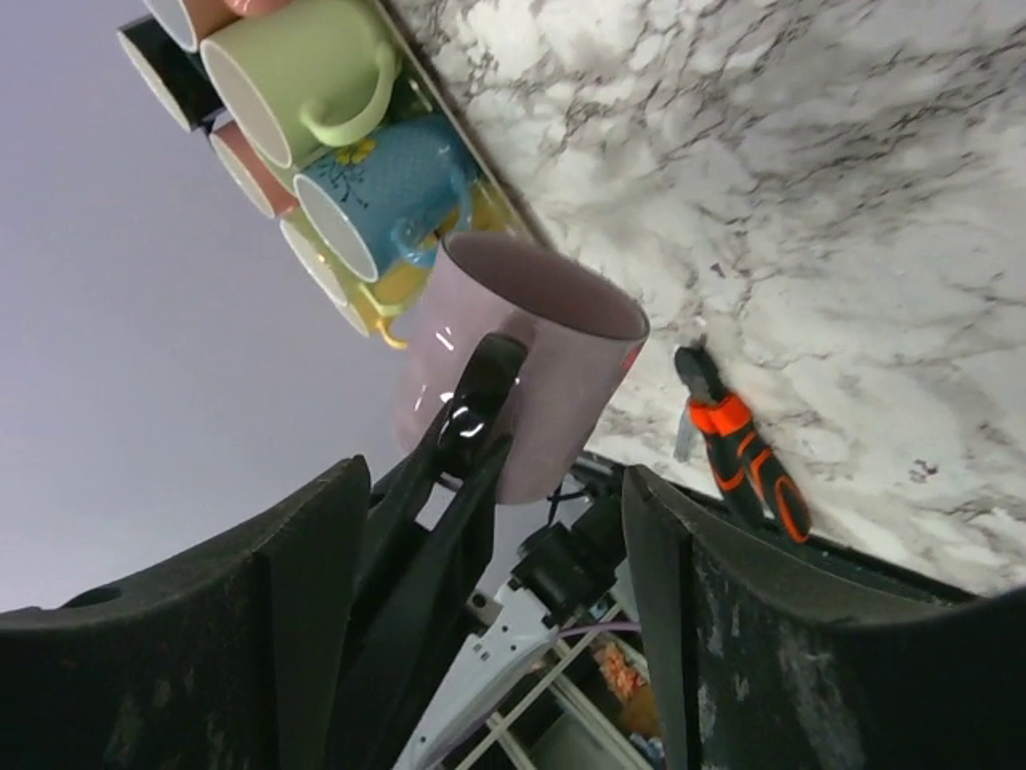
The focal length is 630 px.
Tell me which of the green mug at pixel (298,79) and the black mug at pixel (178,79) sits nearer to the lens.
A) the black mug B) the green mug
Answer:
B) the green mug
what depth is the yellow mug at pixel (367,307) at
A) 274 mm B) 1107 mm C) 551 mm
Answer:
C) 551 mm
